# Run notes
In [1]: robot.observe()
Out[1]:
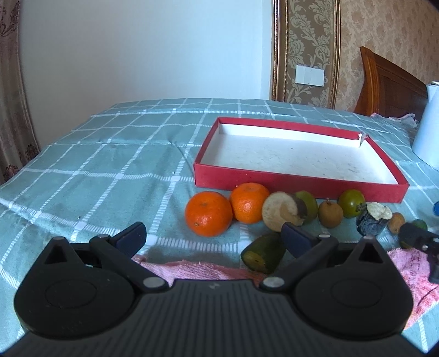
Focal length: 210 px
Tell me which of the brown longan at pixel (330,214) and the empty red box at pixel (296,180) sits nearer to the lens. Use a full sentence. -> Of the brown longan at pixel (330,214) and the empty red box at pixel (296,180), the shallower in depth is the brown longan.
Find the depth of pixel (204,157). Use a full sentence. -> Pixel (204,157) sits 28.4 cm from the camera.
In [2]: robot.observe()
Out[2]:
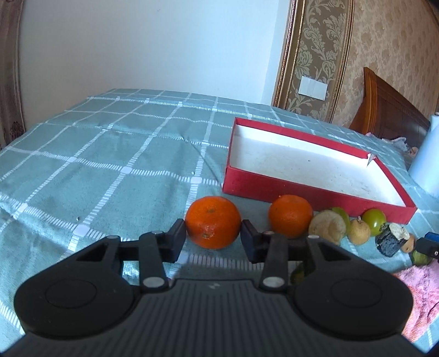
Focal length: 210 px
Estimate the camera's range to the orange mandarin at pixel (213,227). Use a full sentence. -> The orange mandarin at pixel (213,227) has a depth from the camera of 13.7 cm.
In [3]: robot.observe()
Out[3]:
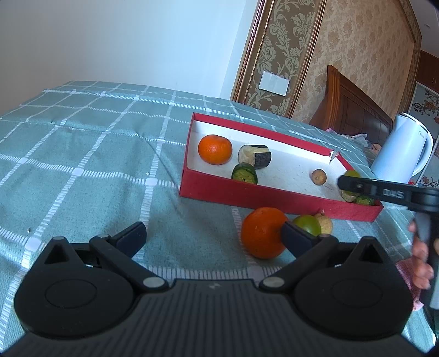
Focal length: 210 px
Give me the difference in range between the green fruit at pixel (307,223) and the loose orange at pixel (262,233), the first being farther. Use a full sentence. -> The camera's distance to the green fruit at pixel (307,223) is greater than its distance to the loose orange at pixel (262,233) by 2.8 cm.
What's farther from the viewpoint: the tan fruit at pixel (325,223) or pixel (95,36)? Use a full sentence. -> When the tan fruit at pixel (325,223) and pixel (95,36) are compared by camera distance, the farther is pixel (95,36).
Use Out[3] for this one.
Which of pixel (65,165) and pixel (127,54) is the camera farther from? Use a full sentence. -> As for pixel (65,165) and pixel (127,54), the farther away is pixel (127,54).
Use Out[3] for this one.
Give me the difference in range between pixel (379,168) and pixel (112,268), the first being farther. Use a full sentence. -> Subtracting the depth of pixel (112,268) from that of pixel (379,168) gives 40.6 cm.
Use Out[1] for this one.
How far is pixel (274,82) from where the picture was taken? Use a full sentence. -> The picture puts pixel (274,82) at a depth of 80.7 cm.
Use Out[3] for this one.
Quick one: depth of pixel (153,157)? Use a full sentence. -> From the lens, pixel (153,157) is about 25.3 cm away.
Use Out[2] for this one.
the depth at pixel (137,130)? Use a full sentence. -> In camera coordinates, pixel (137,130) has a depth of 33.2 cm.
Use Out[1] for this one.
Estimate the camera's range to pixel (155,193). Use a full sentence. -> The range from the camera to pixel (155,193) is 24.4 cm.
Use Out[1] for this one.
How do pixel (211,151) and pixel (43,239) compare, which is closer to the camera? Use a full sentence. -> Out of pixel (211,151) and pixel (43,239), closest to the camera is pixel (43,239).
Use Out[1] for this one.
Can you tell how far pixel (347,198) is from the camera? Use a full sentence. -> The distance from the camera to pixel (347,198) is 19.3 cm.
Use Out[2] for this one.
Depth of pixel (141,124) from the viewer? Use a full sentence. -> The estimated depth of pixel (141,124) from the camera is 35.6 cm.
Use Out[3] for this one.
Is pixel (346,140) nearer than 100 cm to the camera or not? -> Yes
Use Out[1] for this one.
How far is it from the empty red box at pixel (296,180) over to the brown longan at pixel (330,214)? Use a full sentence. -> distance from the empty red box at pixel (296,180) to the brown longan at pixel (330,214) is roughly 5.5 cm
